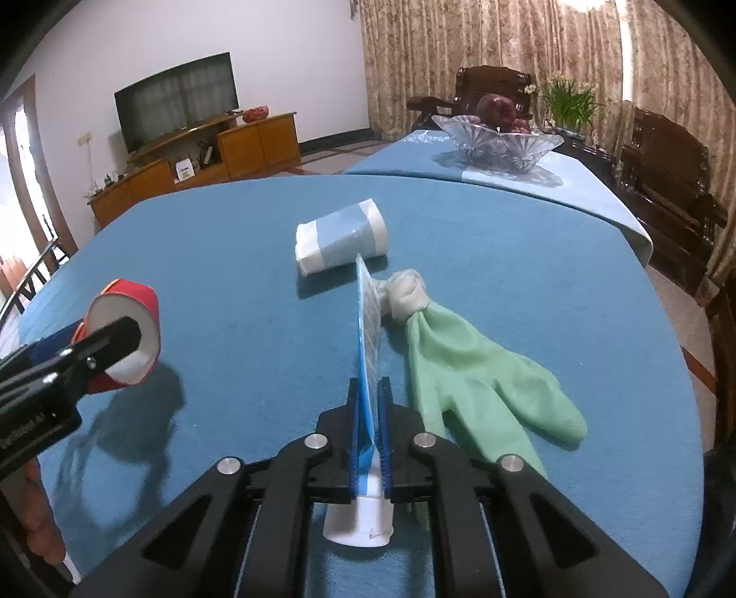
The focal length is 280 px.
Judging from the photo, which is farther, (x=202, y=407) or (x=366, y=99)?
(x=366, y=99)

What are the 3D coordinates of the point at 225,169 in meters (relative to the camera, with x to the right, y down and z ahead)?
(-1.298, -1.296, 2.071)

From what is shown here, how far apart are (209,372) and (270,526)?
15.4 cm

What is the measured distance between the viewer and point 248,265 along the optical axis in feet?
0.86

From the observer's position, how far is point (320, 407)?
149 millimetres

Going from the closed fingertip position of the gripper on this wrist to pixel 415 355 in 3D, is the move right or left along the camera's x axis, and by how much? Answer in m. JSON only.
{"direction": "right", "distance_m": 0.023}

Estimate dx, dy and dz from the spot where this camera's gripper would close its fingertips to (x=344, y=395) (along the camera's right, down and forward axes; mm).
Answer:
(-15, 10, 25)

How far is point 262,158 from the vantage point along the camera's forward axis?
89.33 inches

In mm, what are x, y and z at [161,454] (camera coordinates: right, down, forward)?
(-130, 89, 124)

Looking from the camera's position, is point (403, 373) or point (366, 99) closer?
point (403, 373)

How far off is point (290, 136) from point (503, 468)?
3.00 meters

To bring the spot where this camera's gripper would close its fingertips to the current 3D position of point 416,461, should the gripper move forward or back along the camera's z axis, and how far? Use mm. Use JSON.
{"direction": "back", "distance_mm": 57}

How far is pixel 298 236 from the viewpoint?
234 millimetres

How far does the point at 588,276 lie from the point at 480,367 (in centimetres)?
18.0

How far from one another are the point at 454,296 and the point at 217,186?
0.60 meters

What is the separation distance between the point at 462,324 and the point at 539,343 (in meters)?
0.07

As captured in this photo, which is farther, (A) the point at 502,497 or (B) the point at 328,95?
(B) the point at 328,95

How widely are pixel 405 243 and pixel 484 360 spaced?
15.5 centimetres

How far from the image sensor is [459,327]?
0.15 meters

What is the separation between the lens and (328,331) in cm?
19.0

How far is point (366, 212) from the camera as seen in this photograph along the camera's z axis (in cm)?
21.7

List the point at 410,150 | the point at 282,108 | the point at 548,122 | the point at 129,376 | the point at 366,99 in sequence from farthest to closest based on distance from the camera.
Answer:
the point at 366,99, the point at 282,108, the point at 548,122, the point at 410,150, the point at 129,376

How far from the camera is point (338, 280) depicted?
0.23m

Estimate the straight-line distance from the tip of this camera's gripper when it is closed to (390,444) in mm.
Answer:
50

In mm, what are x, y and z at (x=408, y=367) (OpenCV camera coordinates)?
(23, 32, 163)

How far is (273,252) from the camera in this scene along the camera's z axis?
27.5cm

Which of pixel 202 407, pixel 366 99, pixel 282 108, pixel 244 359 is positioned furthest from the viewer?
pixel 366 99
